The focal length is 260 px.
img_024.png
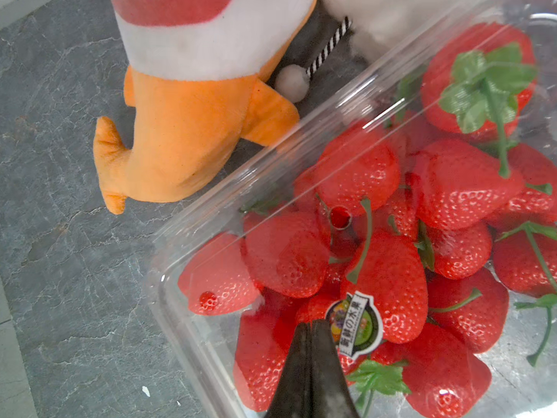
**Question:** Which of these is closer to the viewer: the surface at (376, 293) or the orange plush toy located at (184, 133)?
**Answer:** That's the surface at (376, 293).

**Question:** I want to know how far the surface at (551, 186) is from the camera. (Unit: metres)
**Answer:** Roughly 0.088 metres from the viewpoint.

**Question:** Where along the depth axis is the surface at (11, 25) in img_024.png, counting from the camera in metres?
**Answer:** 0.262 metres.

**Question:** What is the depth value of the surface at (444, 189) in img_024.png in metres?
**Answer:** The depth is 0.096 metres.

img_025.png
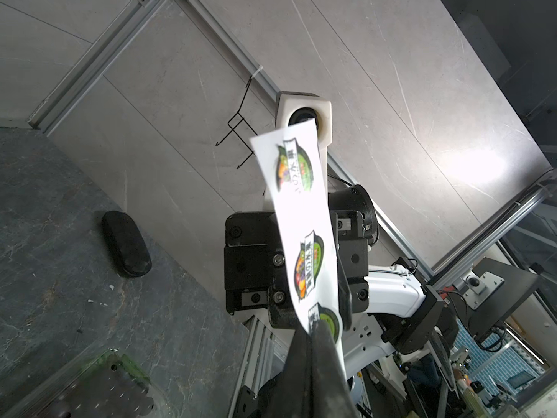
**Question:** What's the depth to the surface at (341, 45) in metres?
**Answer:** The surface at (341, 45) sits about 0.631 metres away.

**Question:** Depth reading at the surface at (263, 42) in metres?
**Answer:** 0.650 metres from the camera.

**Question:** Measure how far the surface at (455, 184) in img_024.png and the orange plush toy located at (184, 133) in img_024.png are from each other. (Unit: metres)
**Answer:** approx 0.129 metres

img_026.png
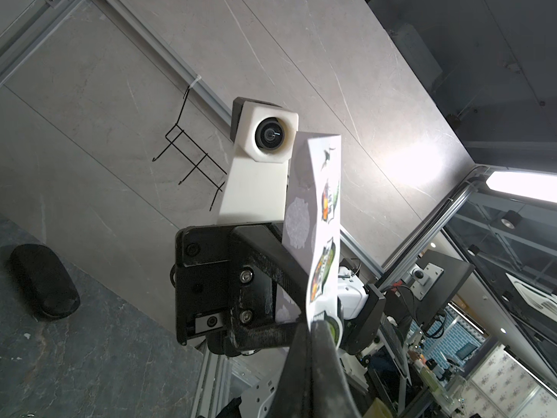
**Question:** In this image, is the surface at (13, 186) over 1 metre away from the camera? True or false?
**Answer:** false

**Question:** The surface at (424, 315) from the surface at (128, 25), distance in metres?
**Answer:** ~1.004 metres

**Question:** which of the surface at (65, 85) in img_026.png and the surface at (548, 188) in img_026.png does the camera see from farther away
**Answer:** The surface at (65, 85) in img_026.png is further away.

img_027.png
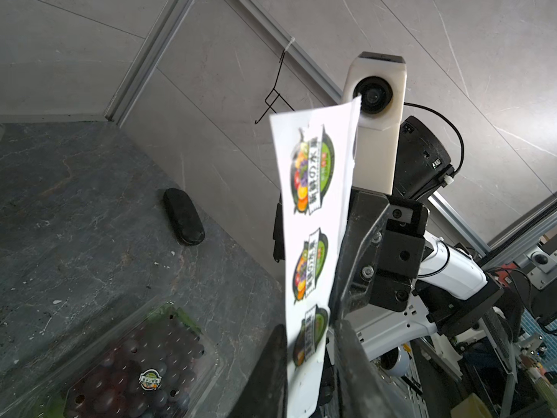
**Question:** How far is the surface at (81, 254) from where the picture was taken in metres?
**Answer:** Roughly 0.489 metres.

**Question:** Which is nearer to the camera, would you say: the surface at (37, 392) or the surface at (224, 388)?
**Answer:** I'd say the surface at (37, 392).

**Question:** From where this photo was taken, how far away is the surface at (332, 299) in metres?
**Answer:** 0.103 metres or so.

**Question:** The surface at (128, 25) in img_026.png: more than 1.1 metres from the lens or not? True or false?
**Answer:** false

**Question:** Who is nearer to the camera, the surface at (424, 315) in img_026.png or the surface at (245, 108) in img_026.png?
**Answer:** The surface at (245, 108) in img_026.png is closest.

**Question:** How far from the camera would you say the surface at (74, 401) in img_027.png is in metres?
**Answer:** 0.318 metres.

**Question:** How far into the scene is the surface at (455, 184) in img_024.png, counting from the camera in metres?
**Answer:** About 0.094 metres.

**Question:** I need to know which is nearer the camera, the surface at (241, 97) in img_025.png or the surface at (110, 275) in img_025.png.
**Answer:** The surface at (110, 275) in img_025.png is nearer.

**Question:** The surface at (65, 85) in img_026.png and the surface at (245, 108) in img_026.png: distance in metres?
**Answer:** My estimate is 0.701 metres.

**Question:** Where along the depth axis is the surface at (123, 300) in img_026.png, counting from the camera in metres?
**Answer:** About 0.680 metres from the camera.

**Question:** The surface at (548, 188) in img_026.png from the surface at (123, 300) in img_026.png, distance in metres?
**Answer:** They're about 1.037 metres apart.

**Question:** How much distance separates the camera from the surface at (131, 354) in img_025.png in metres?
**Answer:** Maybe 0.489 metres.

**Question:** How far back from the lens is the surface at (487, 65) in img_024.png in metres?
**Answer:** Looks like 0.077 metres.

